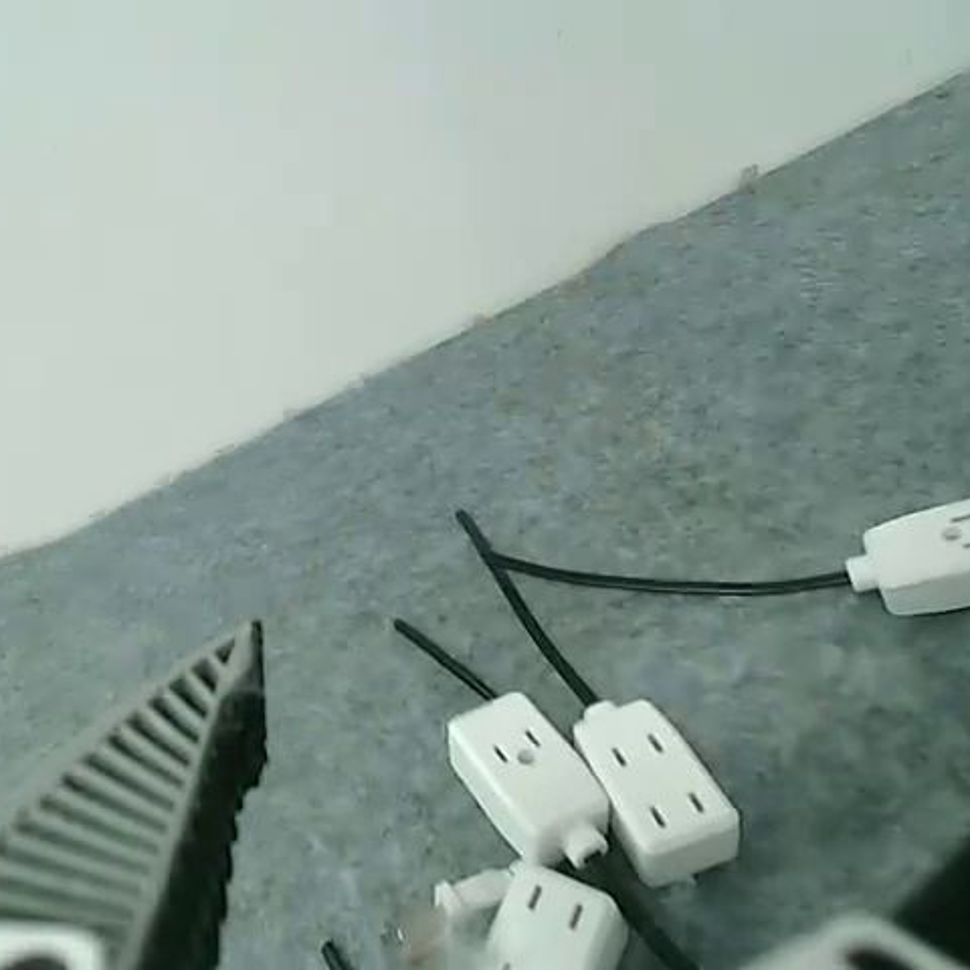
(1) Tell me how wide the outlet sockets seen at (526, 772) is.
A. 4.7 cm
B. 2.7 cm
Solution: A
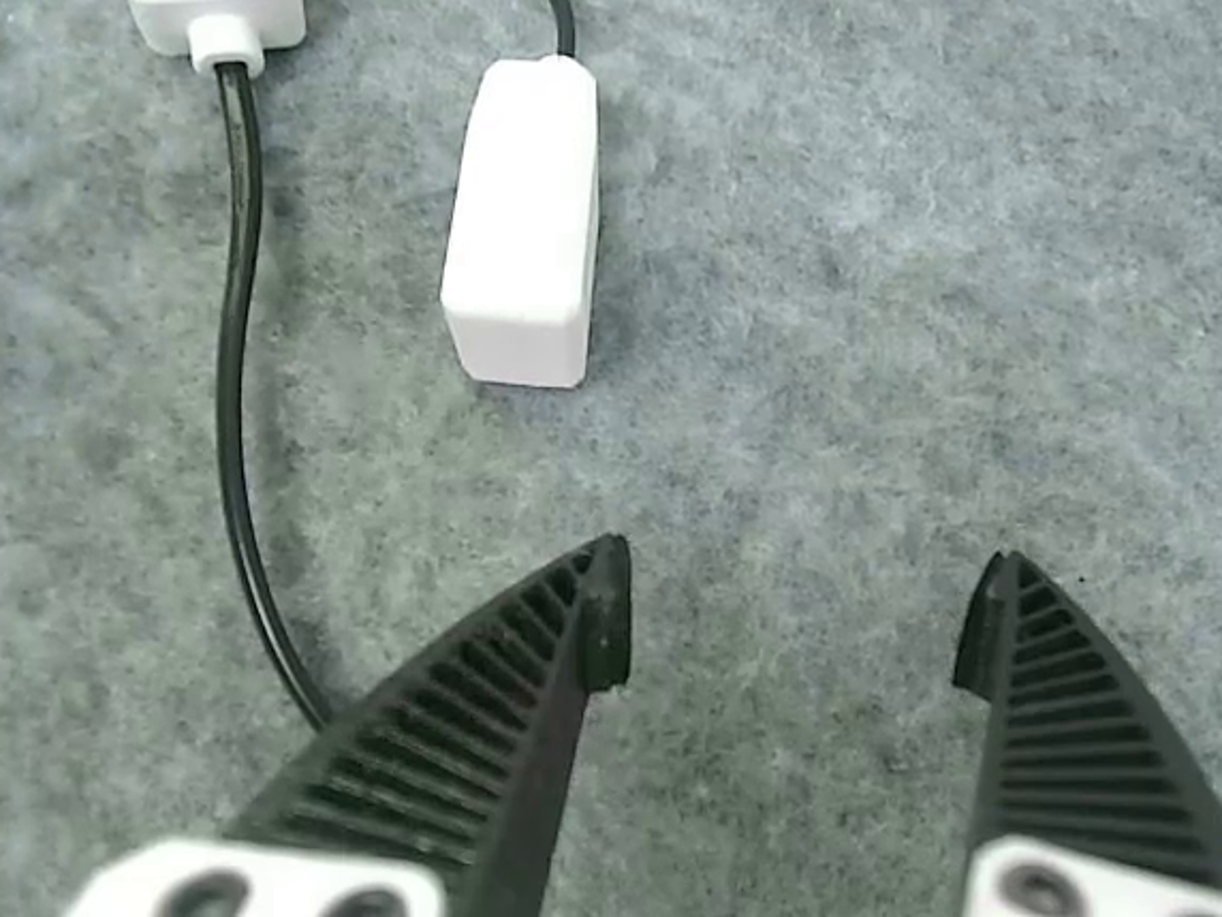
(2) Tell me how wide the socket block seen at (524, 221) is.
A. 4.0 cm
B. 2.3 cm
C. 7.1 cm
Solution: B
